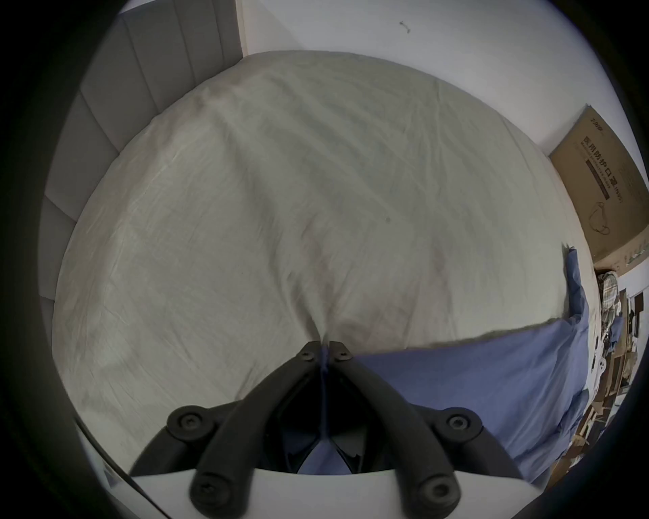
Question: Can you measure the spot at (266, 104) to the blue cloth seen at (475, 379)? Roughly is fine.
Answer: About 16 in.

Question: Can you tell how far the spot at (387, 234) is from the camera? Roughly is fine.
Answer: About 6 in.

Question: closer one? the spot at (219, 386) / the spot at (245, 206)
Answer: The spot at (219, 386).

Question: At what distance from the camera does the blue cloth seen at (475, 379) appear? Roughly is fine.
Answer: About 4 in.

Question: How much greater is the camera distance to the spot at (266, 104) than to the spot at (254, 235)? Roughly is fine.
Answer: About 3 in.

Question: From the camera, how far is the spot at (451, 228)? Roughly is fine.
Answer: About 6 in.

